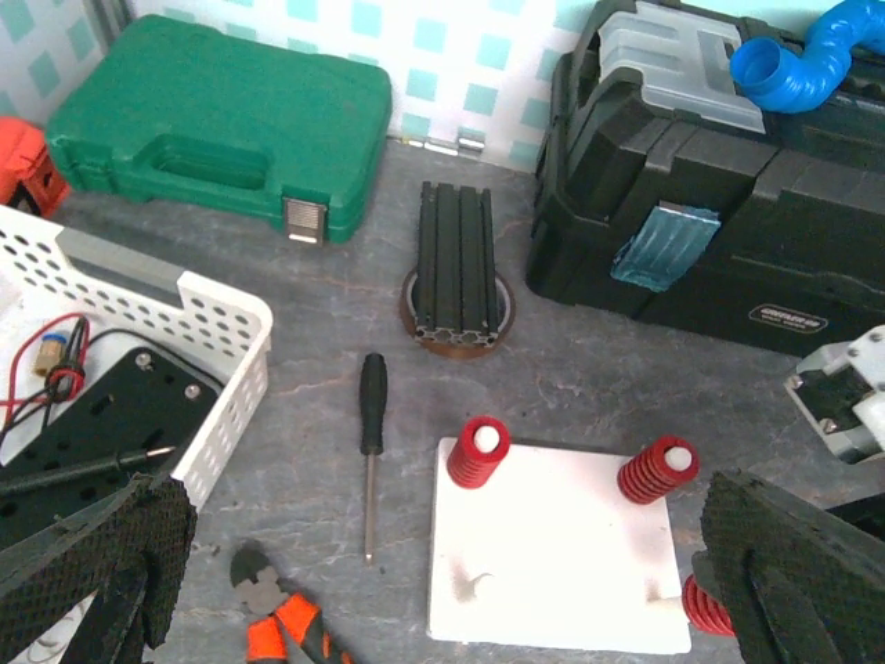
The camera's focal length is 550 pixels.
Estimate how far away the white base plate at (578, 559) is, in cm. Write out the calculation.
True size ≈ 15.7 cm
Edge pixels: (434, 538), (674, 555)
Size in the image = √((674 − 434)² + (555 − 538)²) = 241 px
Depth = focal length × true size / size in the image = 550 × 15.7 / 241 = 35.8 cm
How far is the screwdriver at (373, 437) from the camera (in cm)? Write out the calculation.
True size ≈ 13.3 cm
Edge pixels: (373, 353), (373, 554)
Size in the image = 554 − 353 = 201 px
Depth = focal length × true size / size in the image = 550 × 13.3 / 201 = 36.4 cm
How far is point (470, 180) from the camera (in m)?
0.53
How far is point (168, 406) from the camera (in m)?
0.34
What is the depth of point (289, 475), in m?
0.35
